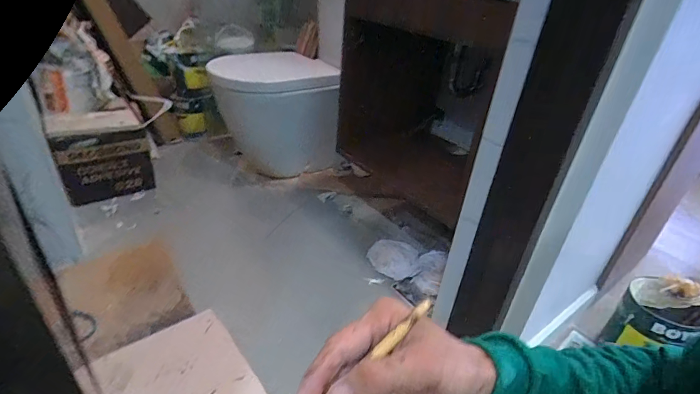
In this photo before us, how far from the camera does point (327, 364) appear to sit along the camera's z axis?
9.37 inches

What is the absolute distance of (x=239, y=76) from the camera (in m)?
1.394

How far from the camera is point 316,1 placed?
1508 mm

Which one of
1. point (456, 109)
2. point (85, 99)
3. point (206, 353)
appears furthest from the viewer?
point (85, 99)

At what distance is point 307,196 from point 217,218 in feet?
1.106

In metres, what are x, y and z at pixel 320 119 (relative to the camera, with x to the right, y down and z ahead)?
(-0.111, -0.296, 1.455)

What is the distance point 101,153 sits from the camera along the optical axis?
126.4cm

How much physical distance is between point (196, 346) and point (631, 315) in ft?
3.255

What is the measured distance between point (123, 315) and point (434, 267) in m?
0.856

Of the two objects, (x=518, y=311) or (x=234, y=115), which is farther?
(x=234, y=115)

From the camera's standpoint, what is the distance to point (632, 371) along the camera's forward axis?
31.9cm

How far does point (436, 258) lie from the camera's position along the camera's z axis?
122.2 centimetres

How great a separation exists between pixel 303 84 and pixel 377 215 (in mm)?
538

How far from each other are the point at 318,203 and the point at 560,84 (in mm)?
959

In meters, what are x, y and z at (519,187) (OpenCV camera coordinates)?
(0.393, -0.021, 0.882)

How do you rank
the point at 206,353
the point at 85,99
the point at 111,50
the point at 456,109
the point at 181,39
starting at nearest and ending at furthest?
the point at 206,353 < the point at 456,109 < the point at 85,99 < the point at 111,50 < the point at 181,39

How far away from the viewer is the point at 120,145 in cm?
128.6

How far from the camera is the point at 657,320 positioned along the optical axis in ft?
2.717

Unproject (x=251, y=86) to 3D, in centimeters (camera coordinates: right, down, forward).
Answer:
(-35.4, -39.5, 136.5)

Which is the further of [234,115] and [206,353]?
[234,115]

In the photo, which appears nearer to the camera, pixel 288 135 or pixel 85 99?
pixel 85 99

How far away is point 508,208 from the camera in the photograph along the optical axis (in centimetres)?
92.6

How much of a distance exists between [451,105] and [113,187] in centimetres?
116.5
